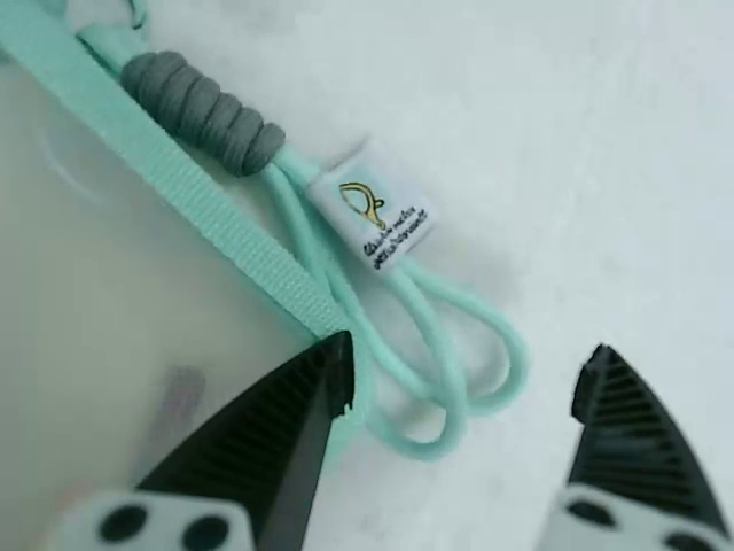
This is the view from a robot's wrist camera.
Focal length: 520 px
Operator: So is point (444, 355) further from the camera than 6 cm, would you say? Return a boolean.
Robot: True
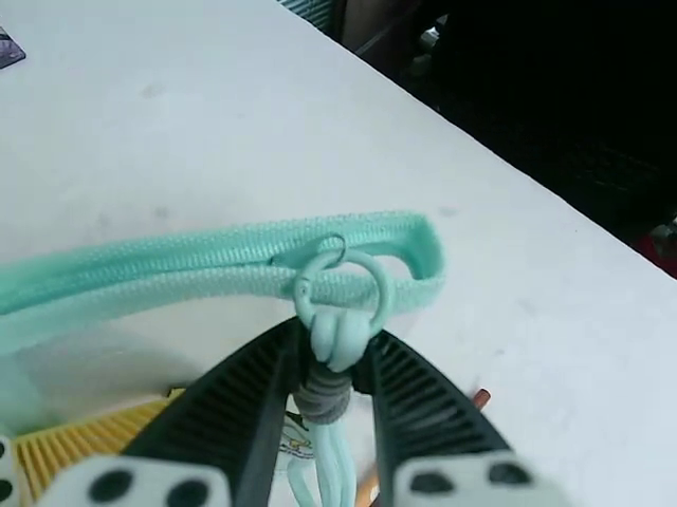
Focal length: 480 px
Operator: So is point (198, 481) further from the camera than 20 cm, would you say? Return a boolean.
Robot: False
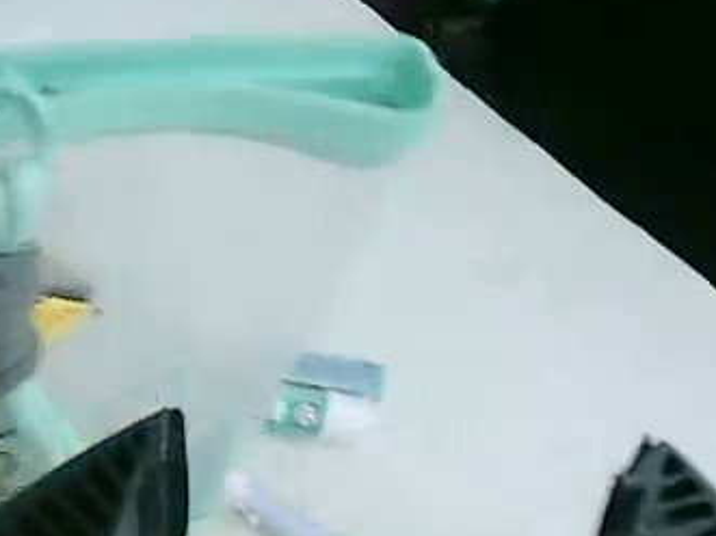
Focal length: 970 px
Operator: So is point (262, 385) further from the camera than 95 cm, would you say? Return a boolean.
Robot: False
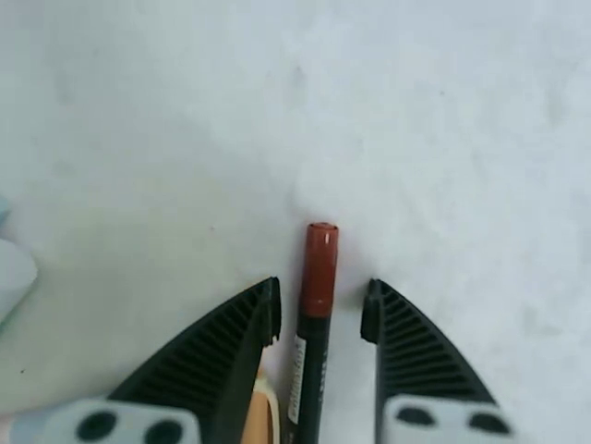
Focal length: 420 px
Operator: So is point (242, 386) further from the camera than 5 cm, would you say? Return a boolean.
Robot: True
